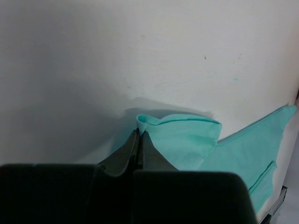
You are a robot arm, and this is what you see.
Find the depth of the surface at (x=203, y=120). 9.3 in.
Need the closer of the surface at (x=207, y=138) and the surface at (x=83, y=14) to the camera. The surface at (x=83, y=14).
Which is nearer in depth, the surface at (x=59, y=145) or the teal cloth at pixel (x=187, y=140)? The surface at (x=59, y=145).
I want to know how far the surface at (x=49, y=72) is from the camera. 4.6 in.
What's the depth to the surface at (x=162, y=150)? 7.8 in.
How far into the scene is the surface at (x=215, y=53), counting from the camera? 8.8 in.
